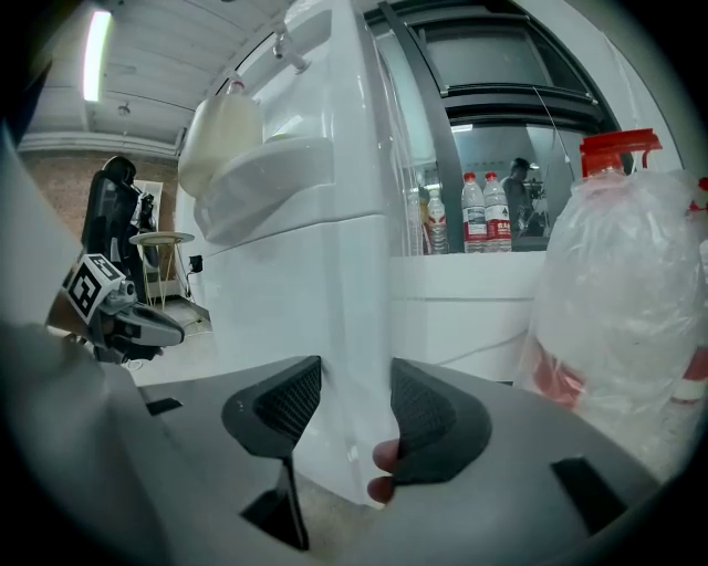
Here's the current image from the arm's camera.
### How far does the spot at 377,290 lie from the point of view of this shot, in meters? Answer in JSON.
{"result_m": 0.093}

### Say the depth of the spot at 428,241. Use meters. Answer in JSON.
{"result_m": 0.529}

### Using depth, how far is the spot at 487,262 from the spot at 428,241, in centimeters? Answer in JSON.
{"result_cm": 26.2}

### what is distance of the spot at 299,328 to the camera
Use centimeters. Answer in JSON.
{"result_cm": 11.1}

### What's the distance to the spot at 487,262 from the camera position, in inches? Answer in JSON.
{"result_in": 11.2}

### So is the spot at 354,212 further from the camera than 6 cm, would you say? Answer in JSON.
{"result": true}

